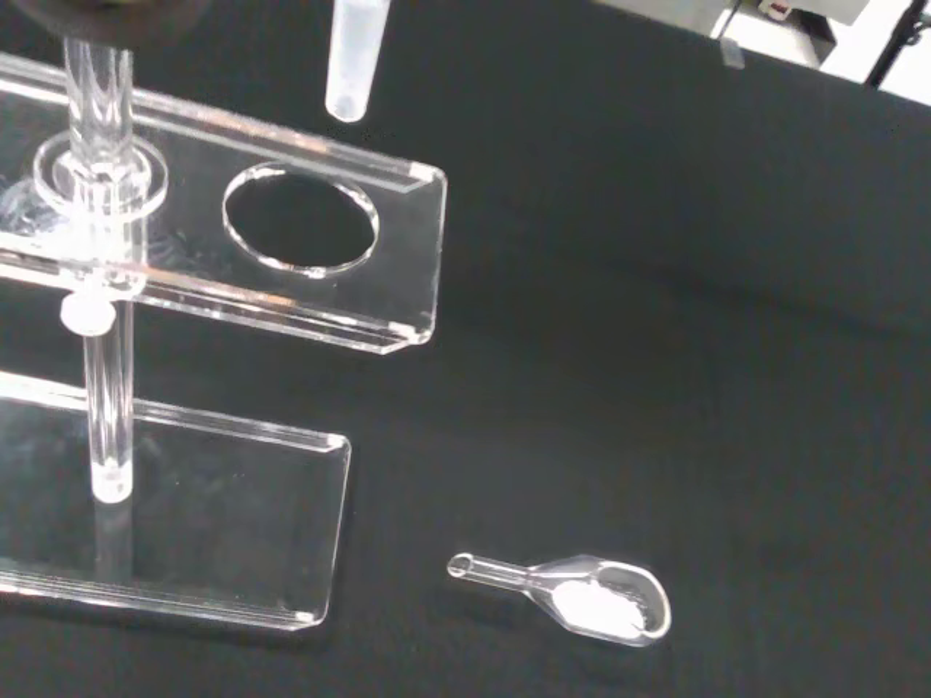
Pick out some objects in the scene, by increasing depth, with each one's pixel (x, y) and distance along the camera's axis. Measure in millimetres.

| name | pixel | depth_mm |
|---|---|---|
| clear acrylic rack | [114, 197] | 247 |
| glass weighing scoop | [617, 602] | 418 |

